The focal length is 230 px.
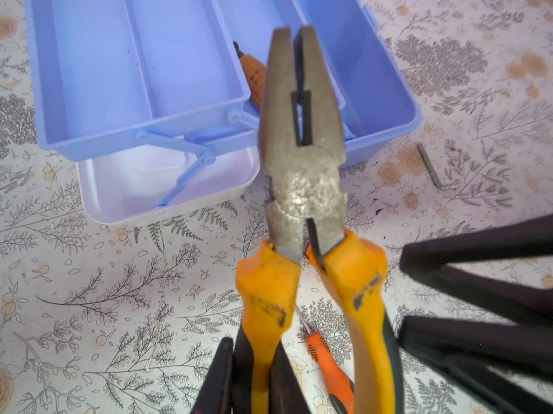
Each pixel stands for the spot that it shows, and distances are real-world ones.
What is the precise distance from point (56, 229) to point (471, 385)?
1.077 feet

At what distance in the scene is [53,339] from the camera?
192 mm

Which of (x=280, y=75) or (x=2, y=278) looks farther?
(x=2, y=278)

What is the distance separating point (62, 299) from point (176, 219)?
0.129m

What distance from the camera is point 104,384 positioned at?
7.47 inches

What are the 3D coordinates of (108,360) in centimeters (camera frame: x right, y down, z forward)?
(-15.7, 13.4, 19.5)

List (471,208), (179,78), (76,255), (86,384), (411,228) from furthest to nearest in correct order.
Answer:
(471,208) > (411,228) > (76,255) > (86,384) > (179,78)

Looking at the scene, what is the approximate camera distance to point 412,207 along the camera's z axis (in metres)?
0.299

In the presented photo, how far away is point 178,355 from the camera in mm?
208

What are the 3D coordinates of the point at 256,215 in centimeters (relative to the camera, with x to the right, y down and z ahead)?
(-2.5, 0.9, 26.3)

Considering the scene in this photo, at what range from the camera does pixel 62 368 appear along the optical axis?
187 mm

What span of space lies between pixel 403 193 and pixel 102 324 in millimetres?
357

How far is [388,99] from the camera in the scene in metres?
0.263

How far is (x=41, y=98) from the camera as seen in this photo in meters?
0.127

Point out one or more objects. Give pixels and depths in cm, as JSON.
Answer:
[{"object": "tool kit", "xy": [101, 145], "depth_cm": 13.2}, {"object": "pliers", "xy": [302, 150], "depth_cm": 6.8}, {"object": "small orange screwdriver", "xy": [327, 366], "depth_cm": 22.2}, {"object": "table", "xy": [36, 286], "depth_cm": 20.1}]

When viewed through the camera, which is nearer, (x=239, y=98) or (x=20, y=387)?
(x=239, y=98)

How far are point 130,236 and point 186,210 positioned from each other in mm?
67

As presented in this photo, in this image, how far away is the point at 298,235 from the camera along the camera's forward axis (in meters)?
0.071
